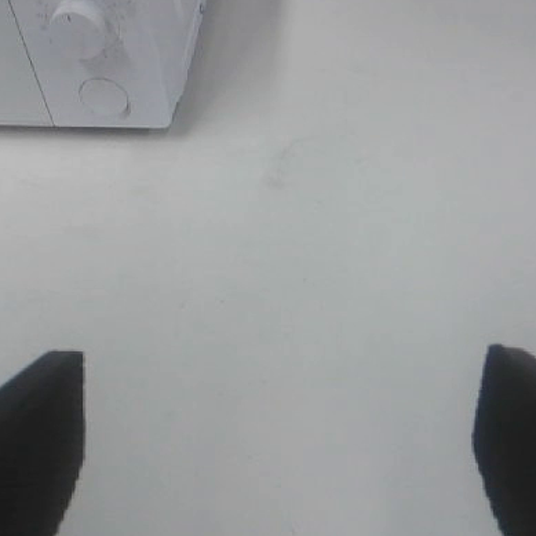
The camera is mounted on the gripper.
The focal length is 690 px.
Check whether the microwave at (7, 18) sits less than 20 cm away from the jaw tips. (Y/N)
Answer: N.
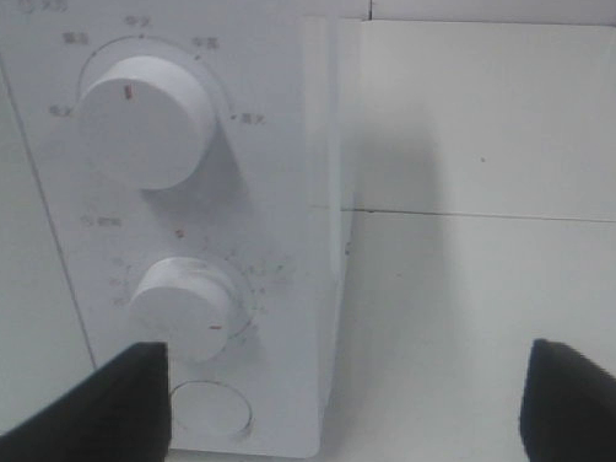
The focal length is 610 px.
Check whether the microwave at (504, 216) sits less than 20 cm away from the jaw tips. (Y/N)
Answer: N.
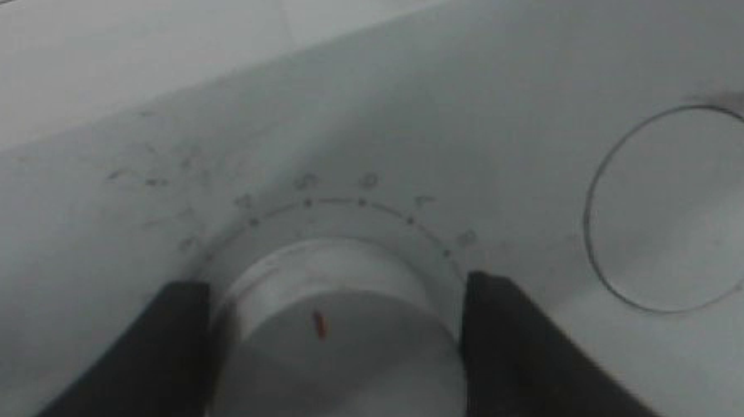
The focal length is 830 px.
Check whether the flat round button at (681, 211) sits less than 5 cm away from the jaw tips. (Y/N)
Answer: N.
